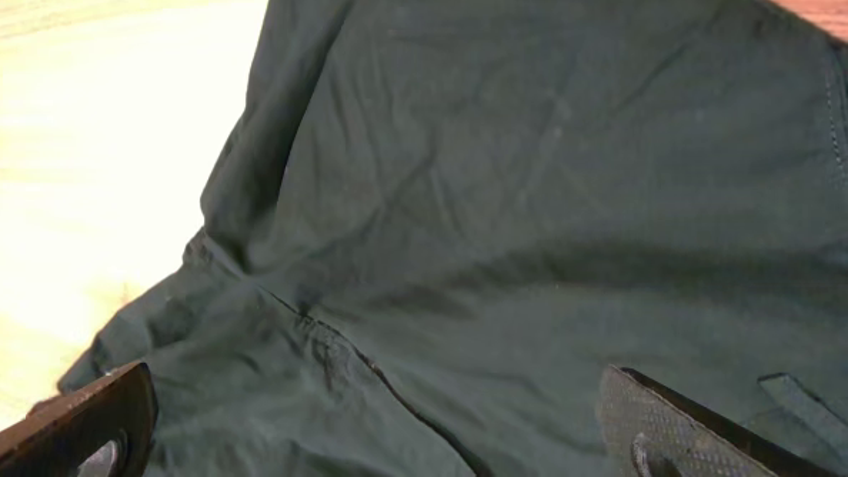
TCP to the dark cloth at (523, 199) along tool axis: 15 centimeters
lateral correction for the dark cloth: right
